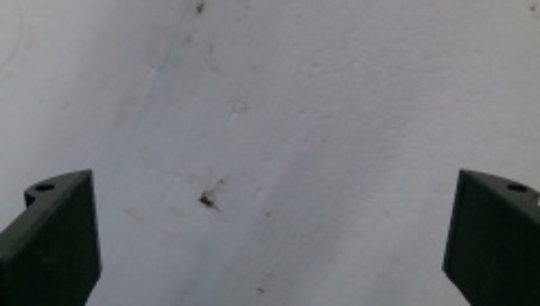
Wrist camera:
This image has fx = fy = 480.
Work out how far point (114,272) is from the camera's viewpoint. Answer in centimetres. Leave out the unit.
19.6

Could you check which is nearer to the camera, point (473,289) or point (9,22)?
point (473,289)

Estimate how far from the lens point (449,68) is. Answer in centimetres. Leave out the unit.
18.5

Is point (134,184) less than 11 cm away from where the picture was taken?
no

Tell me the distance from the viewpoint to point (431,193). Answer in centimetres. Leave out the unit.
18.7

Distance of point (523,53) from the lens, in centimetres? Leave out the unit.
18.3

